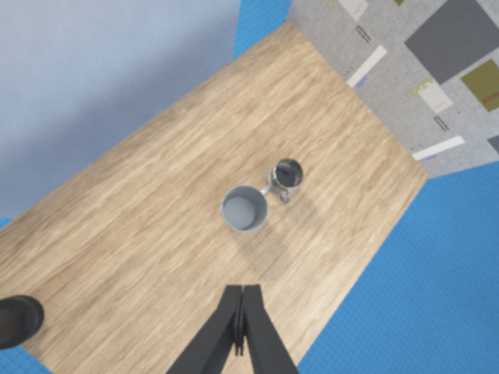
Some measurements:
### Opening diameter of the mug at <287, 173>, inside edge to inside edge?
7.1 cm.

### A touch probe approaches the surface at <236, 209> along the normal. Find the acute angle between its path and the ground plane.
90 degrees.

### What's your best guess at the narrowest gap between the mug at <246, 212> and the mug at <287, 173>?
0.9 cm.

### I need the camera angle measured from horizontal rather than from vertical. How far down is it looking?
72 degrees.

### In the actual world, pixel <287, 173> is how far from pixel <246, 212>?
15.4 cm.

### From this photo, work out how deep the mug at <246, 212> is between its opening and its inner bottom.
8.7 cm.

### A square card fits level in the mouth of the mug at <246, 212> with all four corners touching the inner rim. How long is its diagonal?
9.5 cm.

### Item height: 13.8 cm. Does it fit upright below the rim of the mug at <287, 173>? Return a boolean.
False

